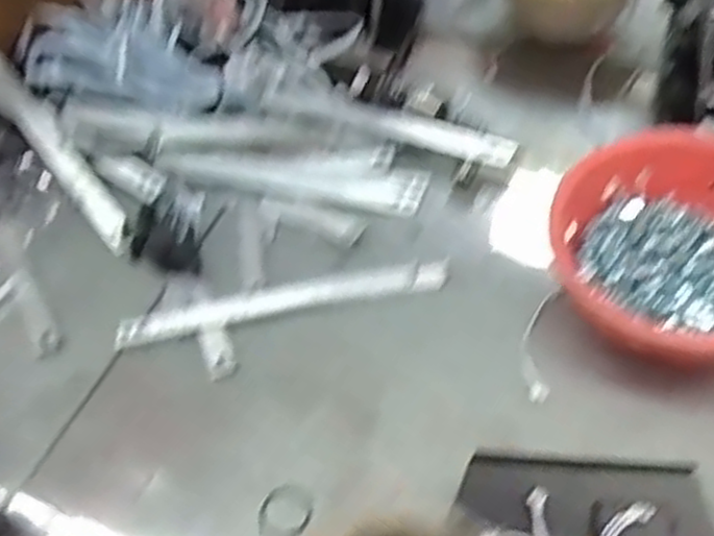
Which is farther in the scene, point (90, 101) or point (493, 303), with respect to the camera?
point (90, 101)

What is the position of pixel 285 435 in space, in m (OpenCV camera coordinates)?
(-0.047, 0.111, 0.522)

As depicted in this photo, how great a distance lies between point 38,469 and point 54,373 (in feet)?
0.244

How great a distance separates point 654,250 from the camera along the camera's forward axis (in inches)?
21.34

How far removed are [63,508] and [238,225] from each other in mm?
241

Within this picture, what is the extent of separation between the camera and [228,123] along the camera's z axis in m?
0.690

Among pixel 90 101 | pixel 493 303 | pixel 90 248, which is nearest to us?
pixel 493 303

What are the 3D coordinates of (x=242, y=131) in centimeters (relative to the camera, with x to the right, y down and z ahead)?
(-9.7, -11.6, 68.4)

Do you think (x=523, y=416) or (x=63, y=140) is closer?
(x=523, y=416)

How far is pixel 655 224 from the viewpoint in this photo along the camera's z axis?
1.804 feet

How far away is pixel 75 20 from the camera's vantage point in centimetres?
69.0

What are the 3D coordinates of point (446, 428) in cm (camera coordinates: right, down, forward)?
(5.9, 10.5, 50.7)

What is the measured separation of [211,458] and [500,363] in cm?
20.4

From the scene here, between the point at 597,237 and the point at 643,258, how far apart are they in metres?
0.035

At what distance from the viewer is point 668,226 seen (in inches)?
21.62

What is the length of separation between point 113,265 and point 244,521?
245 mm

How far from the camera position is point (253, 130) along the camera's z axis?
684mm

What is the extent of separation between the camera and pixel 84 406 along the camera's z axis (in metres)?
0.565

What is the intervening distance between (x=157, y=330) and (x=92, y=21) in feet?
0.941

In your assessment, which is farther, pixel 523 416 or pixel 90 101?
pixel 90 101

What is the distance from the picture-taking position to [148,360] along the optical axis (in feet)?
1.912

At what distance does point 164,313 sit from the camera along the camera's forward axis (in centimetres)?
60.0

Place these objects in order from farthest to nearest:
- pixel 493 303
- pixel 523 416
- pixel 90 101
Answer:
1. pixel 90 101
2. pixel 493 303
3. pixel 523 416
